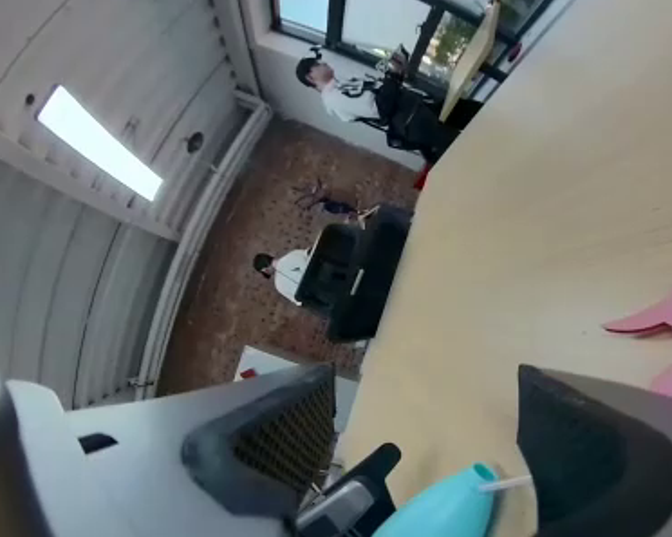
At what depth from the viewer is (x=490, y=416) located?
0.234 m

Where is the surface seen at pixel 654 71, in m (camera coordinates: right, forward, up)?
(0.255, 0.090, 0.168)

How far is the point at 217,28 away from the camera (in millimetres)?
2038

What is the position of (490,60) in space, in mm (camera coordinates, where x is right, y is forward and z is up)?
(1122, 1563, 1676)

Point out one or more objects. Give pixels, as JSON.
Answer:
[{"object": "thin white tube", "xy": [510, 485]}]

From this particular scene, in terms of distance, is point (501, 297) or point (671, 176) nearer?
point (671, 176)

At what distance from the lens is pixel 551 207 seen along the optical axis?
222 millimetres

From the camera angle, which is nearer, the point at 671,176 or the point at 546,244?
the point at 671,176

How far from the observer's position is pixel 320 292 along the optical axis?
0.951m

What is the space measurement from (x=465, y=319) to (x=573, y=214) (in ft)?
0.702

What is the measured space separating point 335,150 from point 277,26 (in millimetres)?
1552

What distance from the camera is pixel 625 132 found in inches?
5.03

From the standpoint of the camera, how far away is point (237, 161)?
9.895ft

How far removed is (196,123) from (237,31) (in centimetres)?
98.1

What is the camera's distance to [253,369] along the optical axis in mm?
2497

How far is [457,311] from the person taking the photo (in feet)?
1.273

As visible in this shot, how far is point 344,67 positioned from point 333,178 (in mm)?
1288

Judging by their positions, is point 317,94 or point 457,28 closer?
point 457,28
